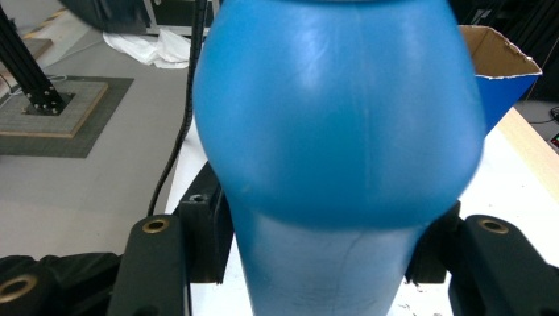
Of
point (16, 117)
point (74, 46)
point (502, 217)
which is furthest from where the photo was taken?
point (74, 46)

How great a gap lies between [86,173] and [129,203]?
0.26 metres

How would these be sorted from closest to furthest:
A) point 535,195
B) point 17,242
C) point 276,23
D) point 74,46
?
point 276,23, point 535,195, point 17,242, point 74,46

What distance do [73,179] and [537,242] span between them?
1412mm

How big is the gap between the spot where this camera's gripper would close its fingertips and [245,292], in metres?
0.22

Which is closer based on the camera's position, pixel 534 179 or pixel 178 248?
pixel 178 248

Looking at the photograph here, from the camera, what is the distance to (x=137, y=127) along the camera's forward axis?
1.37m

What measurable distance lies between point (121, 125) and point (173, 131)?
0.26 metres

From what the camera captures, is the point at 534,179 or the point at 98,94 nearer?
the point at 534,179

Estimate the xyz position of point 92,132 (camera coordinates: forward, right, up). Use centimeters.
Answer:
(133.4, -87.1, 11.9)

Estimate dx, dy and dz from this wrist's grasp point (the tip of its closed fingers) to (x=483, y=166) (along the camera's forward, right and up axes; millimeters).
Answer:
(300, 287, -6)

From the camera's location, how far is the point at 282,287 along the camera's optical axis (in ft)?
0.25

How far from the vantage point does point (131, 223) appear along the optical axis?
1.06 meters

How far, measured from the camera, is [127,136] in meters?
1.33

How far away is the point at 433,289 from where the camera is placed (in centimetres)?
29.5

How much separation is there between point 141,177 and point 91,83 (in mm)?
737

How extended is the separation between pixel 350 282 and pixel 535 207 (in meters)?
0.44

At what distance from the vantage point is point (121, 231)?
103.4 cm

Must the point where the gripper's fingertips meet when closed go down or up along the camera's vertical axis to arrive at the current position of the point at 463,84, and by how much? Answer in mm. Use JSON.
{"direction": "up", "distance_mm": 19}

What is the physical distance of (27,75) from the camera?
1.22 m

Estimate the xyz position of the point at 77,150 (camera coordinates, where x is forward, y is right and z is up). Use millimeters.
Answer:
(1255, -890, 31)

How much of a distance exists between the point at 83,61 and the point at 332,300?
83.90 inches

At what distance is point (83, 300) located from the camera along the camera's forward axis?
374mm

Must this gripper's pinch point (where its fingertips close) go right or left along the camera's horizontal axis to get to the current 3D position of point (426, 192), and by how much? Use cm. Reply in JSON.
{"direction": "right", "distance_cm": 1.8}

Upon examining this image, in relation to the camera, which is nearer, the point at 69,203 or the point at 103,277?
the point at 103,277

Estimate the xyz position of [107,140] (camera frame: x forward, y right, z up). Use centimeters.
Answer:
(131.0, -78.8, 8.0)

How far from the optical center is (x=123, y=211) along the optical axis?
108.5cm
